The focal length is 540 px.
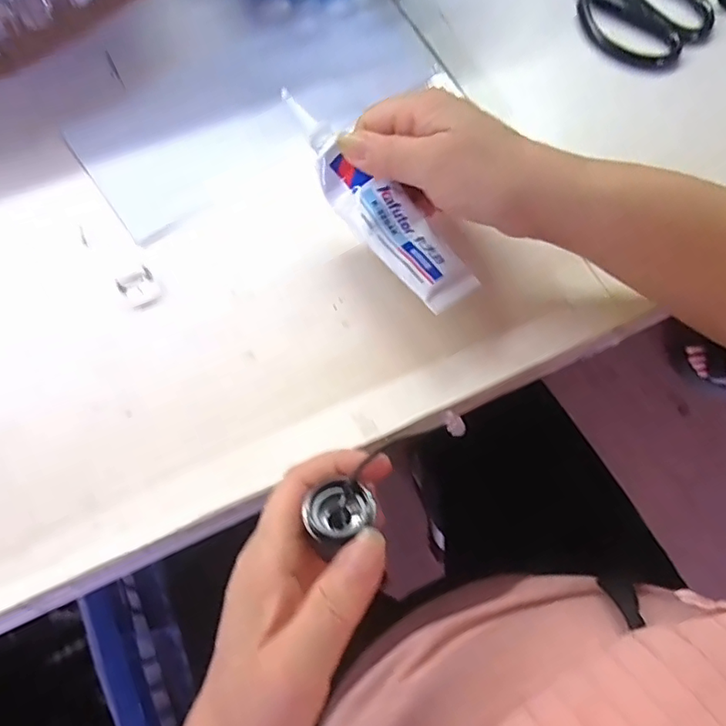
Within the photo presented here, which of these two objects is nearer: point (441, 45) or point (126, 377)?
point (126, 377)

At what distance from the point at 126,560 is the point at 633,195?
298 mm

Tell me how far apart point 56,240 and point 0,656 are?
0.711 meters

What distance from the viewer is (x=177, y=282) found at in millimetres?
325

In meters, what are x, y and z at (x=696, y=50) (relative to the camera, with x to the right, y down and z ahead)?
(0.240, -0.225, 0.392)

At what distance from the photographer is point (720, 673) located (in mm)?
211

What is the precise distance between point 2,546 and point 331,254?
0.755 ft

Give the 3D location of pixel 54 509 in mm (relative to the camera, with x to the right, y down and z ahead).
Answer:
(-156, 74, 275)

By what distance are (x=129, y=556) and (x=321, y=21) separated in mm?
396

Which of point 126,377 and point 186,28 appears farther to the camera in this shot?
point 186,28

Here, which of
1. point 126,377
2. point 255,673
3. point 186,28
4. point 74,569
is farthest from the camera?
point 186,28

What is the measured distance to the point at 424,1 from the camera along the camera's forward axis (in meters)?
0.418

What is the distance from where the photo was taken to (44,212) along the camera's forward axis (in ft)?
1.146

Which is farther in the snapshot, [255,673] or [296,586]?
[296,586]

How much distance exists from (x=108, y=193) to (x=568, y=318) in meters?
0.296

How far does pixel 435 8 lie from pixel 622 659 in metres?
0.436

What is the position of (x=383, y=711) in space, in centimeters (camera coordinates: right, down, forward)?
(1.2, 20.3, 31.6)

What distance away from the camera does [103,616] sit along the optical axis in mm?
547

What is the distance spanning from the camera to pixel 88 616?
21.53 inches

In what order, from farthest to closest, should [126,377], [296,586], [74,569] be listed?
1. [126,377]
2. [74,569]
3. [296,586]

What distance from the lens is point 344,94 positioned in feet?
1.271

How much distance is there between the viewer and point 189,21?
39.0 cm

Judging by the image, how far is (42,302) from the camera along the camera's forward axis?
1.056 feet
